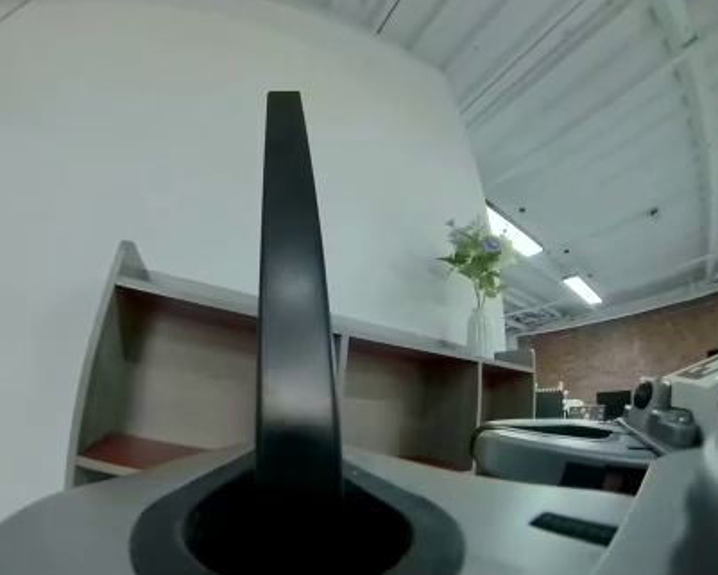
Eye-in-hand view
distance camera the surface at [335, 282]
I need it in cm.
59.7 cm
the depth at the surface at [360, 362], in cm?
56.2 cm
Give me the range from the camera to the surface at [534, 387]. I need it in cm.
67.1 cm
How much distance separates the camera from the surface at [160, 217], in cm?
42.3 cm
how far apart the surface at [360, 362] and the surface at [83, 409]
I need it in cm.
49.0 cm
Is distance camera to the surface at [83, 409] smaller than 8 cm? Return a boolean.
false
